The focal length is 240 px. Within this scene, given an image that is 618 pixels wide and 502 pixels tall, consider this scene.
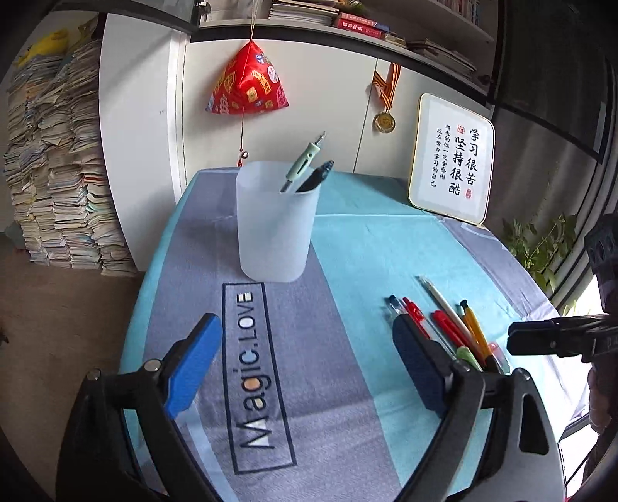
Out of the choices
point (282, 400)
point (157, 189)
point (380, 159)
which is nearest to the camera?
point (282, 400)

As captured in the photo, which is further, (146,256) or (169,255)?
(146,256)

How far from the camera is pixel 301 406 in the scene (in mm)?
135

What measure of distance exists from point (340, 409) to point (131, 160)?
0.718 m

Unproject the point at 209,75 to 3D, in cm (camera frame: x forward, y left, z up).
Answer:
(44.2, 26.0, 45.3)

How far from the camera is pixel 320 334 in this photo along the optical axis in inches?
7.26

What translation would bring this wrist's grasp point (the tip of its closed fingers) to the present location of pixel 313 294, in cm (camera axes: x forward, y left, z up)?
(8.7, -0.3, -0.4)

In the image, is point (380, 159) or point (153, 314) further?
point (380, 159)

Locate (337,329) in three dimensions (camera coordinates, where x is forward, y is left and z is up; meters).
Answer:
(0.191, -0.023, -0.065)

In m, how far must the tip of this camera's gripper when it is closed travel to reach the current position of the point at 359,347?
0.076

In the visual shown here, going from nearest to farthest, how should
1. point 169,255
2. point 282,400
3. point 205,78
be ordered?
point 282,400
point 169,255
point 205,78

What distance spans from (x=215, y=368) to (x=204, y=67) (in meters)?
0.655

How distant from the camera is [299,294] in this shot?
21.6 centimetres

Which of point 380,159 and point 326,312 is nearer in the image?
point 326,312

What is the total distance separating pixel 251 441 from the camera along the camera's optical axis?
0.359 ft

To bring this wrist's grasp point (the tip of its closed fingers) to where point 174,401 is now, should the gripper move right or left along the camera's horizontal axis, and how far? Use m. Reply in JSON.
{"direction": "left", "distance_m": 0.045}

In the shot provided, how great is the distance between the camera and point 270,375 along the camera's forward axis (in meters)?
0.150

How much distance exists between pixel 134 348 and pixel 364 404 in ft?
0.592

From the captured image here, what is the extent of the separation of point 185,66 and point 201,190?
41.7cm

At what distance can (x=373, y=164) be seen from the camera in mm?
701

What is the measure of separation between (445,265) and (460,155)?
25.4 cm

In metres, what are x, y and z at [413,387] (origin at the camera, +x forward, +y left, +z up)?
(0.152, -0.081, -0.106)

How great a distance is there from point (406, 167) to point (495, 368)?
28.12 inches

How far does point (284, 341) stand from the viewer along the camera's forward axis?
175 millimetres

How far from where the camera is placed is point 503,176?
664mm

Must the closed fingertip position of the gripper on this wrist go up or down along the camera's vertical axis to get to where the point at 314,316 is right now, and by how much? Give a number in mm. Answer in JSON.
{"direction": "down", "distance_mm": 20}

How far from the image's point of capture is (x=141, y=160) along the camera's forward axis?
0.490 metres
